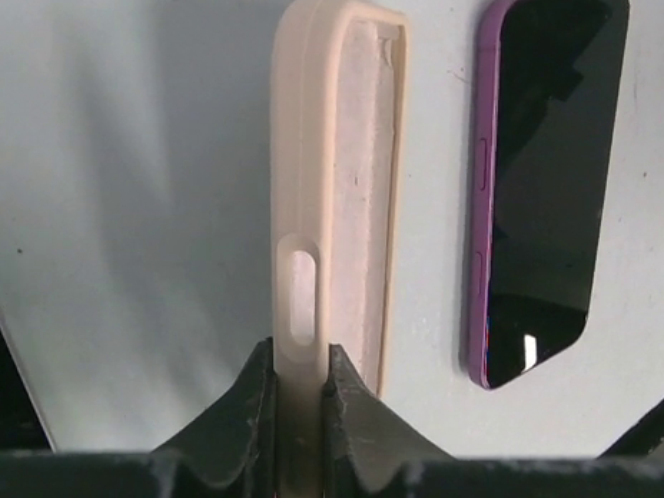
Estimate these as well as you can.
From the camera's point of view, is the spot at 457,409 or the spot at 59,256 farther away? The spot at 457,409.
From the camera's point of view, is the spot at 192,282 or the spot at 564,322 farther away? The spot at 564,322.
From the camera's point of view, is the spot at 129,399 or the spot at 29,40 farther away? The spot at 129,399.
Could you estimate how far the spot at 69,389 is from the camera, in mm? Roughly 135 millimetres.
